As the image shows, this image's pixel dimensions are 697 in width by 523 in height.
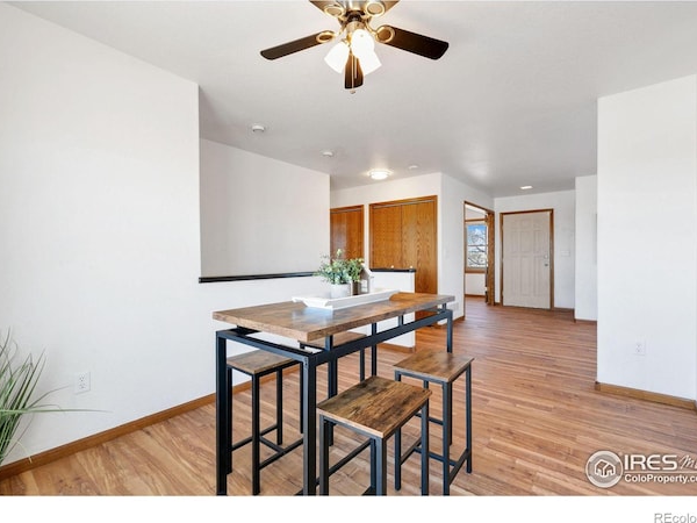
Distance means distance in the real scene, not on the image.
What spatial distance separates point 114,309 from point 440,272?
396cm

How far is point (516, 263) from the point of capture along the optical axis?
22.0ft

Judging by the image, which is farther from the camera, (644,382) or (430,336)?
(430,336)

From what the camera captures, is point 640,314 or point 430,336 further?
point 430,336

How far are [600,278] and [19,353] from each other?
3754 mm

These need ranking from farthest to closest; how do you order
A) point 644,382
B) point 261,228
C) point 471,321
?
point 471,321, point 261,228, point 644,382

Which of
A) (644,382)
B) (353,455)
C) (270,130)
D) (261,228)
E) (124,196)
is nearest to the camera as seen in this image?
(353,455)

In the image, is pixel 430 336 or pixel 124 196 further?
pixel 430 336

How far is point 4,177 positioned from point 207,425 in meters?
1.73

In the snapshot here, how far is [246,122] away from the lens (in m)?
3.10

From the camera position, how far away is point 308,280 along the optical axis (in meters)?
3.24

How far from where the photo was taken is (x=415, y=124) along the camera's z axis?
313 centimetres

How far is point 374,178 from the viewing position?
4.94m

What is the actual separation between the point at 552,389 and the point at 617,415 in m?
0.47

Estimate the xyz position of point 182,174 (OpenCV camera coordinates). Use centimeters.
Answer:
(-114, -60, 237)

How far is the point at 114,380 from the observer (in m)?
2.06

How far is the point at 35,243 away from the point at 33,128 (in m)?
0.59

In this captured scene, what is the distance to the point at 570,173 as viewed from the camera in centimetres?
484

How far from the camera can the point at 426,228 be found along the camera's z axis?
16.5 feet

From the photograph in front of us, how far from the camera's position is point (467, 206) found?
6153mm

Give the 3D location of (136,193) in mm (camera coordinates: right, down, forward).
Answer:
(-1318, -424, 2142)

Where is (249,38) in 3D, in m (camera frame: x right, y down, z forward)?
(-0.55, -1.25, 1.91)

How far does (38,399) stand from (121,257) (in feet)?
2.69
